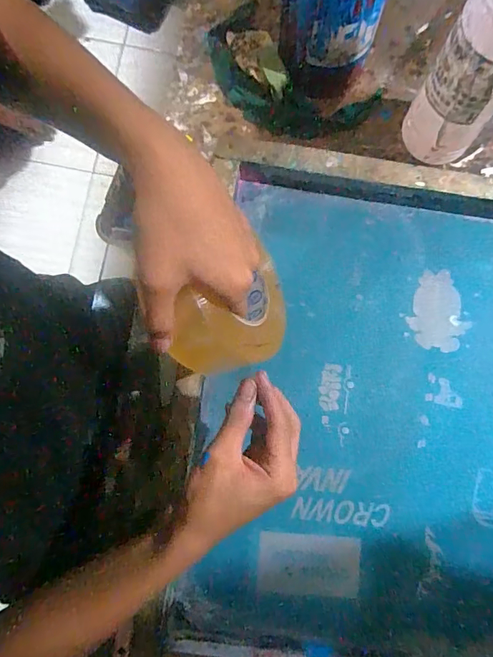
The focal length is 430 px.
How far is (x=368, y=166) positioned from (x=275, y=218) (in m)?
0.12

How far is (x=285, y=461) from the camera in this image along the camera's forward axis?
0.32m

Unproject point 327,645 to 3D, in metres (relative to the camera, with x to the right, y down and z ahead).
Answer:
(0.081, 0.317, 0.405)

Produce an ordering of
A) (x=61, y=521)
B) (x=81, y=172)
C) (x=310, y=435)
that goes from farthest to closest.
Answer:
(x=81, y=172)
(x=310, y=435)
(x=61, y=521)

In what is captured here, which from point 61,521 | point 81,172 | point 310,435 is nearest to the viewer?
point 61,521

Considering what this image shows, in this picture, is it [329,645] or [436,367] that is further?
[436,367]

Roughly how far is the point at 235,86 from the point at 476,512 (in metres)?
0.57

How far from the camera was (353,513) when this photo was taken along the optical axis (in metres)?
0.45

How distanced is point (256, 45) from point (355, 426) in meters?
0.47

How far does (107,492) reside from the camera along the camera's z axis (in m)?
0.42

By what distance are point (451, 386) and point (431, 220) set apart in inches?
7.73

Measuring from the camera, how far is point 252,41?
550 millimetres

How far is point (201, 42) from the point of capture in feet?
1.84

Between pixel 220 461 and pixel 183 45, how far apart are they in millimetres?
514

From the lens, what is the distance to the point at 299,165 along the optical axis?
0.48 m

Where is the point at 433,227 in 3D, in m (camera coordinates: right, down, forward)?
(0.221, -0.116, 0.506)

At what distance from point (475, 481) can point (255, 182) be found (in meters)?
0.42

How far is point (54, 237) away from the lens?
1.16 m

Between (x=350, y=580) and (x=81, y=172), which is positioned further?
(x=81, y=172)

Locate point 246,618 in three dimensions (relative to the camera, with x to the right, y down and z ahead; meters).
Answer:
(0.001, 0.297, 0.420)

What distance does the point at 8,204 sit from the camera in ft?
3.76

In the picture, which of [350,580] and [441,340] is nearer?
[350,580]

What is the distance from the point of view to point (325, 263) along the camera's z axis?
505 mm
